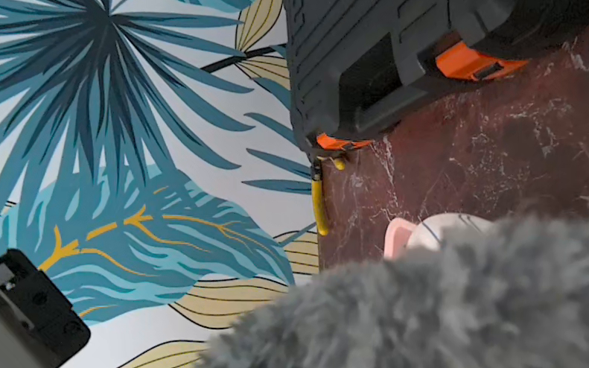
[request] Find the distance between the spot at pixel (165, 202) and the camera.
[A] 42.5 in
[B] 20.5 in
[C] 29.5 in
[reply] C
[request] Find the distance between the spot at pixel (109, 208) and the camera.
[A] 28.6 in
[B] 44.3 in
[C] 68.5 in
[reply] A
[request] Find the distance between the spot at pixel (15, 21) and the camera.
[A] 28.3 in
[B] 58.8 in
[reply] A
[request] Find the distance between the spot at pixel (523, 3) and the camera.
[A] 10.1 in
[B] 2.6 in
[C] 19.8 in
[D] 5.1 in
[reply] A
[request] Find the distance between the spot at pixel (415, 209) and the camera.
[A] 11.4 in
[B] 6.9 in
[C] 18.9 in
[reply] C
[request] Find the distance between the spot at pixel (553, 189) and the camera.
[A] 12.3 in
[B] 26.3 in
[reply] A
